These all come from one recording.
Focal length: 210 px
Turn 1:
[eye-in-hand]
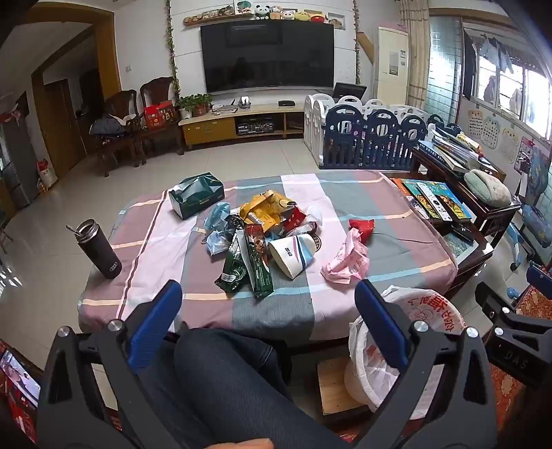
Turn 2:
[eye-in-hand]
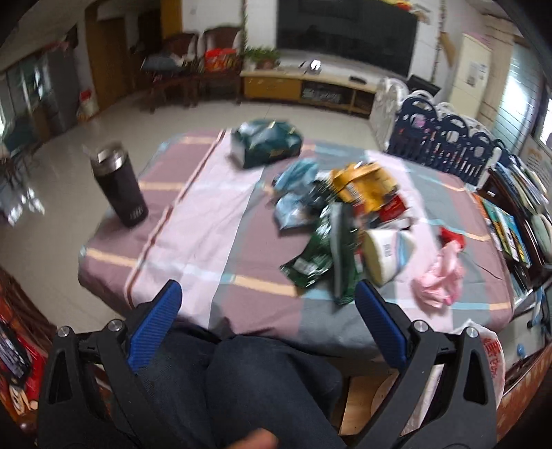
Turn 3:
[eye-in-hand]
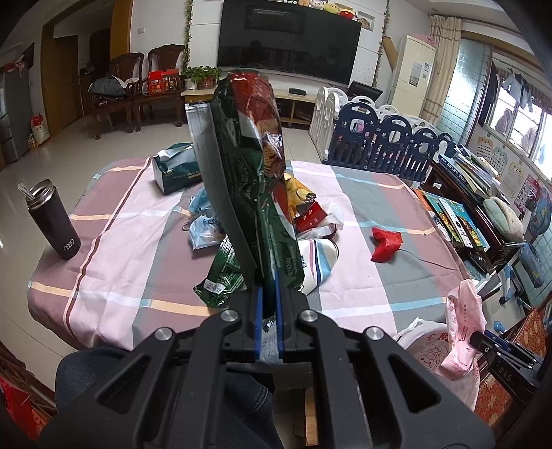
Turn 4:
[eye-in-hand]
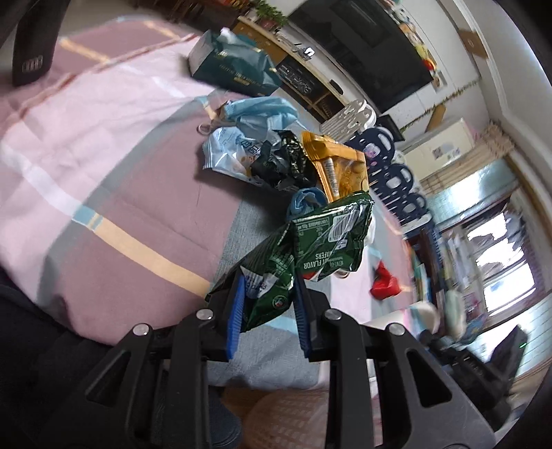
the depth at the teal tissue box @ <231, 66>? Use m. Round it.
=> 0.3
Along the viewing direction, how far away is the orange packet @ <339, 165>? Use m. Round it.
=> 0.2
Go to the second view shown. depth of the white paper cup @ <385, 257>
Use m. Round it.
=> 0.3
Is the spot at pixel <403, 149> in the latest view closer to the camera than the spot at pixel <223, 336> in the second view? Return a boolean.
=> False
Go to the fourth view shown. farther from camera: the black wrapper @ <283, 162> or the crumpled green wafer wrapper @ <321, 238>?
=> black wrapper
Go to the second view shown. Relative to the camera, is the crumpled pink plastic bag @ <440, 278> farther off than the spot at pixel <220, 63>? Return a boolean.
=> False
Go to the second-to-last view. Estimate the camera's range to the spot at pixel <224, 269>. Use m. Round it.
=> 0.3
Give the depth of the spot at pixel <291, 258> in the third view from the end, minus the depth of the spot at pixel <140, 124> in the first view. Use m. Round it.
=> -1.8
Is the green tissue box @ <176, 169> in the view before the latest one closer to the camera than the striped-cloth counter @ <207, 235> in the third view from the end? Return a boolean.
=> False
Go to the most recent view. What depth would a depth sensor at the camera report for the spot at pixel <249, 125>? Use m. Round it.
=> 0.2
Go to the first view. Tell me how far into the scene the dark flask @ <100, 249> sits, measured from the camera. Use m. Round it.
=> 0.4
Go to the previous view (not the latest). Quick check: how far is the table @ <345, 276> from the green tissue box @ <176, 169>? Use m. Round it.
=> 0.4
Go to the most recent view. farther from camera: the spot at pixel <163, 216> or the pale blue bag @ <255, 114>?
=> pale blue bag @ <255, 114>
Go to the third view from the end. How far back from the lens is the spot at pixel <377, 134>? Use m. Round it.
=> 1.7
